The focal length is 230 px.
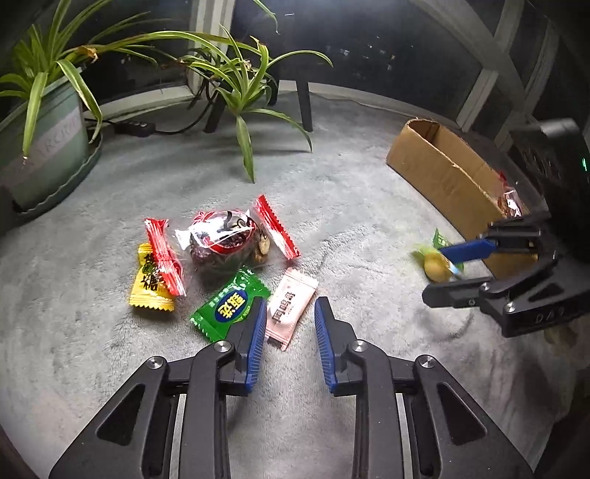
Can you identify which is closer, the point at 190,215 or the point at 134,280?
the point at 134,280

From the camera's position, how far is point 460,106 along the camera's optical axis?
1.841 ft

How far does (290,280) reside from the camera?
0.451 ft

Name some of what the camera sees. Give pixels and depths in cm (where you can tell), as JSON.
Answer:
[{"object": "spider plant", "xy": [240, 92], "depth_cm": 16.5}, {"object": "red packet", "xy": [164, 254], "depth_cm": 11.6}, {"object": "potted plant", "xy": [40, 147]}, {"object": "yellow packet", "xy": [147, 283], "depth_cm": 11.2}, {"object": "green packet", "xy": [229, 306], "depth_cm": 11.8}, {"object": "pink packet", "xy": [291, 307], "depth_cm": 12.9}]

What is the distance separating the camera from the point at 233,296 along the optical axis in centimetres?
12.0

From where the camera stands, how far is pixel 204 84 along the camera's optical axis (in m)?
0.184

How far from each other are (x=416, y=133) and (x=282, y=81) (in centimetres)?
27.1

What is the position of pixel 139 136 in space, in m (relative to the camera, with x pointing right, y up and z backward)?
(-0.185, 0.133, -0.209)

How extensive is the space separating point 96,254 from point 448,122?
3.140 feet

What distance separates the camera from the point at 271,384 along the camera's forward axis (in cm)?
10.6

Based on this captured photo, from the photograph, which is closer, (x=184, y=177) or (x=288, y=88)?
(x=184, y=177)

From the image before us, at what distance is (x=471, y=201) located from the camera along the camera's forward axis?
18.4cm

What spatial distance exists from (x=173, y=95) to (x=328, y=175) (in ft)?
0.905

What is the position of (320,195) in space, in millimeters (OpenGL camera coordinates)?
(26, 43, -197)

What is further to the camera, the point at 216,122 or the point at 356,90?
the point at 356,90

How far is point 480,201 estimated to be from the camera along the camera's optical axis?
0.570 feet

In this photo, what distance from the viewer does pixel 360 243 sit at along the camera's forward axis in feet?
0.573

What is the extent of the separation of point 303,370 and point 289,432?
38 millimetres
